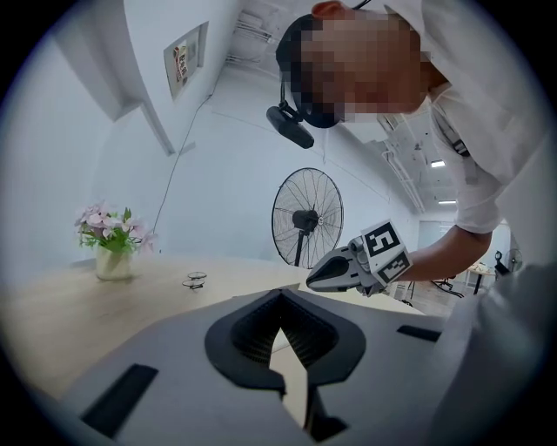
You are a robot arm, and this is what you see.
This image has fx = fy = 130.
Can you tell how far the spot at (289, 226) is from the camera in m? Reply in plain English.
About 0.97 metres from the camera.
I'd like to know the distance between the standing fan located at (307, 217) and the spot at (243, 144). Use m. Reply in plain English.
That's roughly 1.11 metres.
What's the z-distance of the standing fan located at (307, 217) from the camera in m? Reply in plain English.
Somewhere near 1.00 metres.
If I'm looking through this camera, how far away is the spot at (326, 144) in m? Reply in plain English.
That's 1.88 metres.
Tell me how far it is between the spot at (245, 291) and the spot at (388, 191). Use m. Reply in plain English.
roughly 4.11 metres
